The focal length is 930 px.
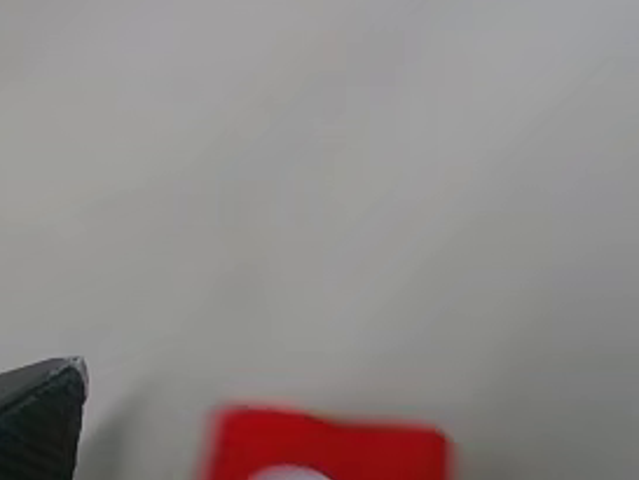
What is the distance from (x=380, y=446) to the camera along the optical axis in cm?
11.3

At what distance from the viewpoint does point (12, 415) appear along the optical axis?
78 millimetres

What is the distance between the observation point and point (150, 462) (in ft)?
0.398

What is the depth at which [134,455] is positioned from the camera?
12.2 centimetres

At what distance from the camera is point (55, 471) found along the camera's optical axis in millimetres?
89

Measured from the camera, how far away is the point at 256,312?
0.138 meters

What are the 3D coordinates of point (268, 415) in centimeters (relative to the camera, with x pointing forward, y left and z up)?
(11.5, 0.6, -2.2)

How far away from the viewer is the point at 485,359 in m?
0.130

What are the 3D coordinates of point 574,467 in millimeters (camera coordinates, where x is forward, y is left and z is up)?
(120, -33, -30)

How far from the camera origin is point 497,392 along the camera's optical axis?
0.417 ft

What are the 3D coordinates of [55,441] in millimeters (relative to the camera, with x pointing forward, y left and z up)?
(89, 26, -20)

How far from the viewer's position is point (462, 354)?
0.131 m
